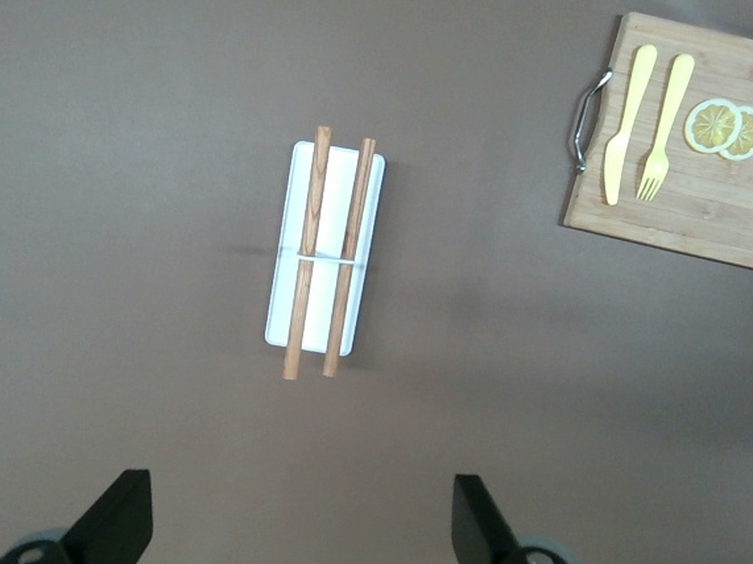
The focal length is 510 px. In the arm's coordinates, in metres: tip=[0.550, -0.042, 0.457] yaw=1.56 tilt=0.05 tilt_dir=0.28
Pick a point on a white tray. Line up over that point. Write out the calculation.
White tray: pixel (331, 215)
Spot straight below the gripper: (320, 316)
Gap right in the image ≈ 0.014 m
Gap up in the image ≈ 0.110 m
Image right, in the arm's axes = (cos(yaw), sin(yaw)) = (cos(1.56), sin(1.56)) = (0.011, 1.000)
Image up, in the arm's axes = (-sin(yaw), cos(yaw)) = (-1.000, 0.011)
Move = gap right × image right + gap up × image up = 0.014 × (0.011, 1.000) + 0.110 × (-1.000, 0.011) = (-0.110, 0.015) m
New position = tip + move = (0.550, -0.042) + (-0.110, 0.015) = (0.440, -0.027) m
Distance to move = √((-0.110)² + 0.015²) = 0.111 m
Lined up before moving (within 0.02 m)? 0.111 ≥ 0.02, so no
